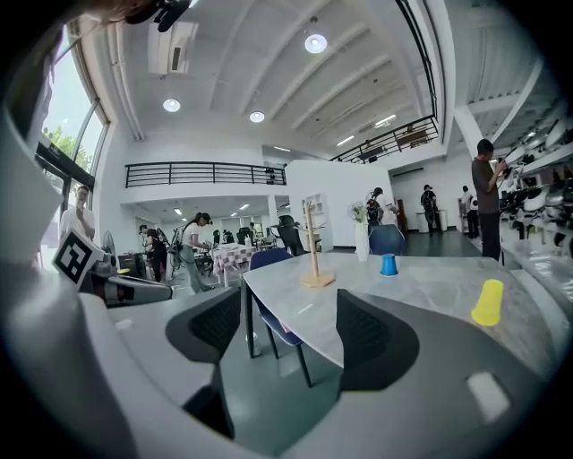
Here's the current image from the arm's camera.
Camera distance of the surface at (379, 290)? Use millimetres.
About 365 mm.
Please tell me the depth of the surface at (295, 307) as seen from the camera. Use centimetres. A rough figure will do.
38 cm or so.
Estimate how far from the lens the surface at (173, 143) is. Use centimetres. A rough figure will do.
I'd say 357 cm.
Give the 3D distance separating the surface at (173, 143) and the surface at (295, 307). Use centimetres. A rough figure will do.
approx 604 cm
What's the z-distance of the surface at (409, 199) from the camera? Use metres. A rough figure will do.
Close to 4.00 m.
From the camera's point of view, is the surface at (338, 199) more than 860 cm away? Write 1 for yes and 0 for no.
0
